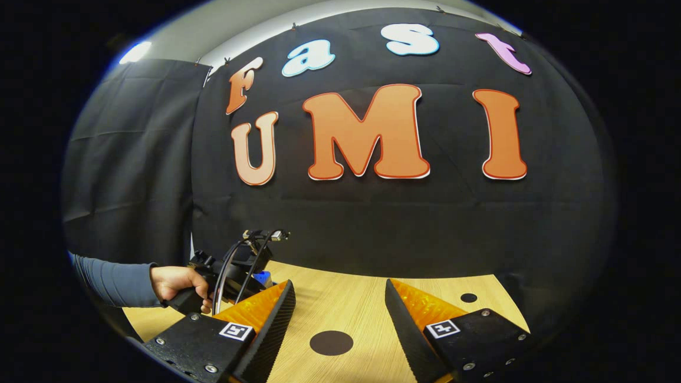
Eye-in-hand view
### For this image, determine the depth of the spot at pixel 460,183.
approx. 43.9 cm

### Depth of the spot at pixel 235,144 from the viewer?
approx. 75.2 cm

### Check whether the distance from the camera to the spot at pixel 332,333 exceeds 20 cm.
yes

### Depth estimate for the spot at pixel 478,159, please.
approx. 40.7 cm

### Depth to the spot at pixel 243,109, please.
approx. 71.3 cm

